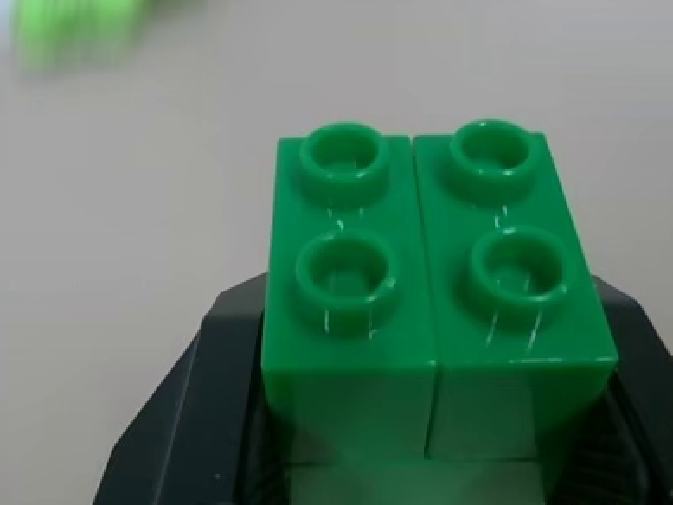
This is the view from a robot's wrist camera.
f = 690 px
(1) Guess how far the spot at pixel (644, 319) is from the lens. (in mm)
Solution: Its depth is about 76 mm.
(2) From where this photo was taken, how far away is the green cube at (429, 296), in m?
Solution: Around 0.068 m.
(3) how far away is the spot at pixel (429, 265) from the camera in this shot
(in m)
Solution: It's 0.071 m away.
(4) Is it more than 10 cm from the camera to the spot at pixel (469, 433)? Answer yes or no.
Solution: No
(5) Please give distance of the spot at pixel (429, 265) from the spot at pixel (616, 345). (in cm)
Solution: Around 2.2 cm.
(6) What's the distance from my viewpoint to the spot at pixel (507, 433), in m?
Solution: The camera is 0.071 m from the spot at pixel (507, 433).
